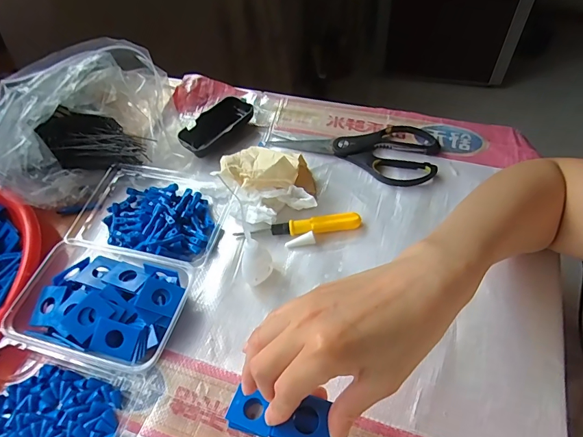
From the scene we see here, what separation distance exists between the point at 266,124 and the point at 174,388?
1.199 feet

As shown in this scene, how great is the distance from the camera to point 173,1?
1.219m

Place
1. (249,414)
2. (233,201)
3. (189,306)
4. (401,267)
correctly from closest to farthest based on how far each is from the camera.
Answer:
(401,267), (249,414), (189,306), (233,201)

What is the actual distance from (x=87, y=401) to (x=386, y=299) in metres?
0.299

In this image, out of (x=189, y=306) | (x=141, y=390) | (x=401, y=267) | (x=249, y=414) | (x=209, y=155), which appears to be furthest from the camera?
(x=209, y=155)

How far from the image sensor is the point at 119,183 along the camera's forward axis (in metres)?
0.501

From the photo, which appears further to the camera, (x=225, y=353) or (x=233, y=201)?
(x=233, y=201)

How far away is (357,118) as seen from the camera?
55.8 centimetres

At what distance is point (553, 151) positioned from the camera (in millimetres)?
2438

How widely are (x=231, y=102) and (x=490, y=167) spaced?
36.2 centimetres

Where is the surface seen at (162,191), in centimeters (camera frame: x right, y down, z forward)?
(-16.0, -3.3, 47.9)

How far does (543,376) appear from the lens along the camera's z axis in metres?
0.333

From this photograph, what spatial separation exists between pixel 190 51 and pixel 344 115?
1.003 metres

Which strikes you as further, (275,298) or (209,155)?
(209,155)

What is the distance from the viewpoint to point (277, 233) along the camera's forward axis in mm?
443

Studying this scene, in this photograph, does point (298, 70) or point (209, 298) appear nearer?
point (209, 298)

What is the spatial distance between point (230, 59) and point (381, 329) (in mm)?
1400

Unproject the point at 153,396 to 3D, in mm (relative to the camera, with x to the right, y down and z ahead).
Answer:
(-128, 166, 356)

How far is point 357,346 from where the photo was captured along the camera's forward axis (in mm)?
213

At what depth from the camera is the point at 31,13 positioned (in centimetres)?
72.6

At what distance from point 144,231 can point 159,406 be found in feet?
0.623

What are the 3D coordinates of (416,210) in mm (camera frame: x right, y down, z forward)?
(147, -9, 449)

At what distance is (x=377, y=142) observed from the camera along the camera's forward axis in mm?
511
